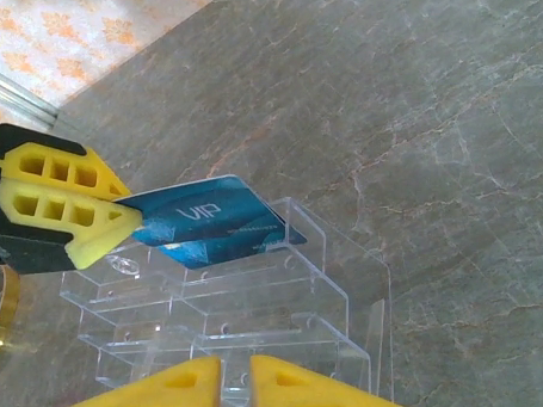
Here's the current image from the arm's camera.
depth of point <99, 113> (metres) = 0.677
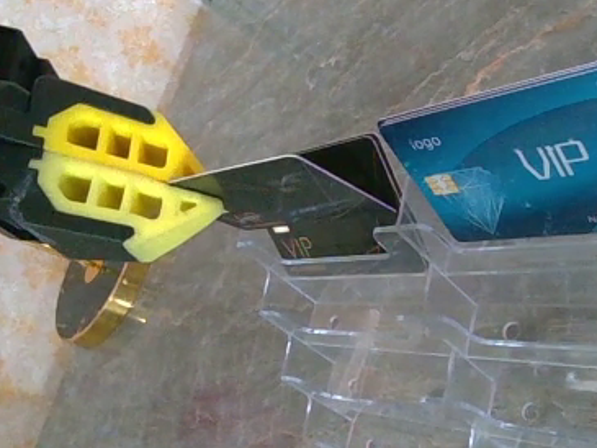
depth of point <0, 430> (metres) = 0.711
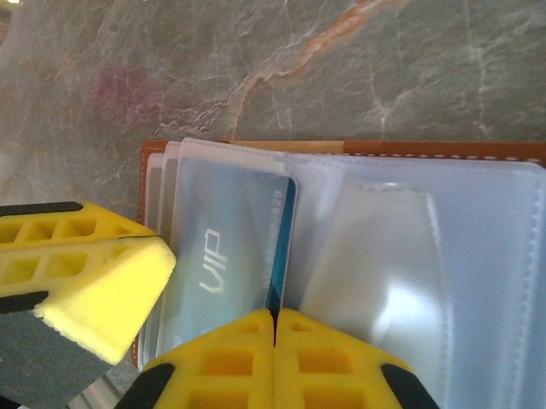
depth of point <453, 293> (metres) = 0.065
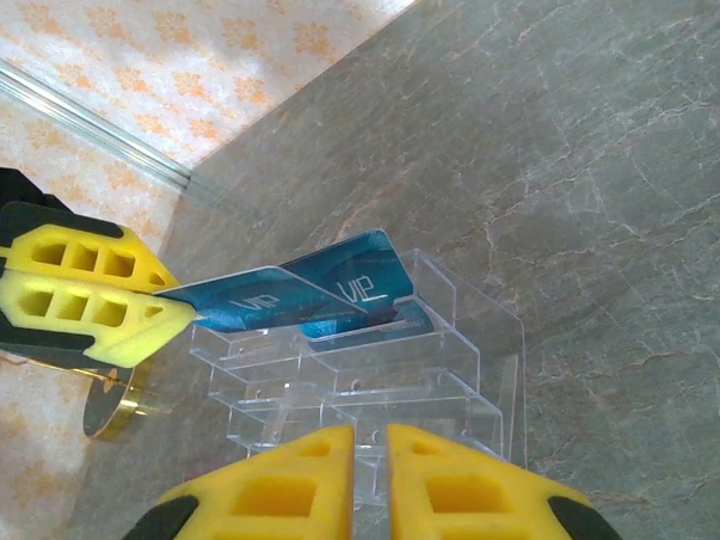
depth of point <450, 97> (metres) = 0.395
